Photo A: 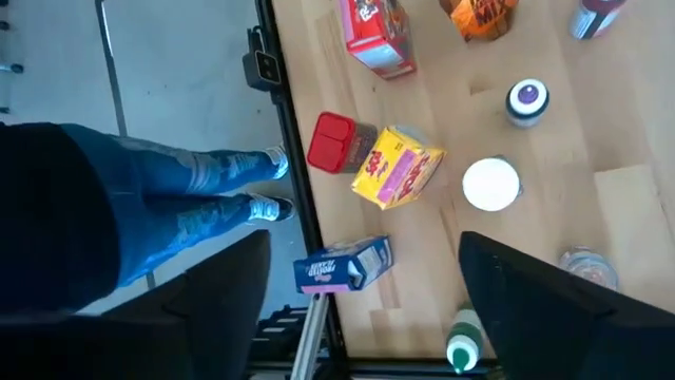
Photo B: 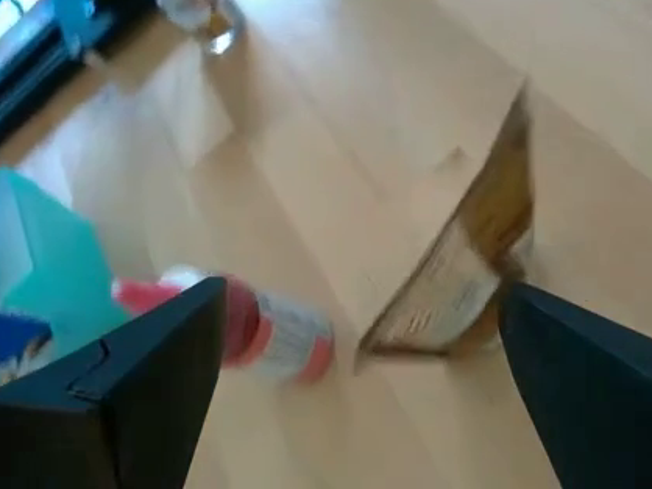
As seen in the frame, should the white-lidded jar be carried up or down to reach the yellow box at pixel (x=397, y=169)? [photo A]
Down.
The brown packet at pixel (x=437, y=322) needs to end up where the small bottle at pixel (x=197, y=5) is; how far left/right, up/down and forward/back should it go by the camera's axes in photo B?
12 centimeters to the left, 18 centimeters up, 18 centimeters forward.
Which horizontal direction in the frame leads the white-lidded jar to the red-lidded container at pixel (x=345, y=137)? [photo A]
Left.
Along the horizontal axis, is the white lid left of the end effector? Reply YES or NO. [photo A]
NO.
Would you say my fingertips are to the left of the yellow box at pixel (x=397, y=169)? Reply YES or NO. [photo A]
YES.
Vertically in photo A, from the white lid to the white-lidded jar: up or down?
Up.
